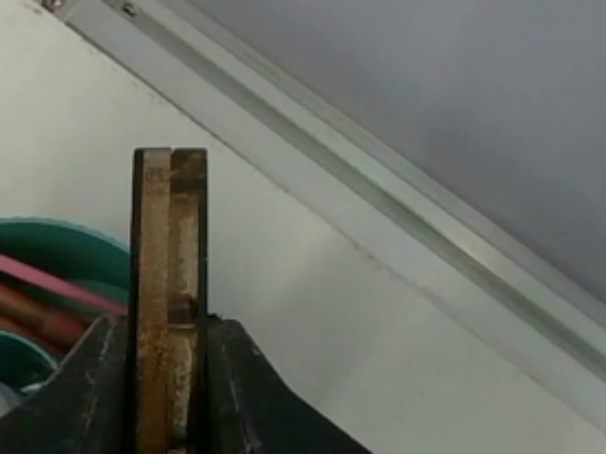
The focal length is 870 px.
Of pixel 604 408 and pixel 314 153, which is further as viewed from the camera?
pixel 314 153

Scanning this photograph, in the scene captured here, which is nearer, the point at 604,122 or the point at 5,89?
the point at 604,122

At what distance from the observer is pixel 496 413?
0.360 metres

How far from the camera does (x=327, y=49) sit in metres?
0.415

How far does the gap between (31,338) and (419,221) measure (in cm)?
19.6

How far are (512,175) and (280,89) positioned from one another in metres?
0.117

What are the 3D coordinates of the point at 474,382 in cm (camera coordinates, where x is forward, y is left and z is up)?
(36.3, -6.8, -6.2)

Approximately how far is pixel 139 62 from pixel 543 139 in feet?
0.632

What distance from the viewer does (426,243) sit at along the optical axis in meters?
0.398

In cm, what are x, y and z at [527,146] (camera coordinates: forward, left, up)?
(36.9, -8.9, 3.3)

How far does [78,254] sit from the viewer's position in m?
0.300

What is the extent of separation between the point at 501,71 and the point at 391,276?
9.5 cm

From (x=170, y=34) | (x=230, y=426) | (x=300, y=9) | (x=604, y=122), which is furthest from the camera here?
(x=170, y=34)

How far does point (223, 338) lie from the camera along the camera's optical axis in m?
0.132

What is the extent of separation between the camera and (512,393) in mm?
363

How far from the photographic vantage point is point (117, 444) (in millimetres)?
112

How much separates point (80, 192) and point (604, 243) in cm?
22.7

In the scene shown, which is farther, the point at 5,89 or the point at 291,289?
the point at 5,89

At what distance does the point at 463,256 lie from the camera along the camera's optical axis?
1.311 feet

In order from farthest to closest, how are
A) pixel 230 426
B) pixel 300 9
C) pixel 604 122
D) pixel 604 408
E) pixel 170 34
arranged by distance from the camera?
pixel 170 34 → pixel 300 9 → pixel 604 408 → pixel 604 122 → pixel 230 426

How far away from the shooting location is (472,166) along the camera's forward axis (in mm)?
409

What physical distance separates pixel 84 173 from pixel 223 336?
275 mm

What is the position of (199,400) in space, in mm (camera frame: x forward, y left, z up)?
(127, 15, -25)
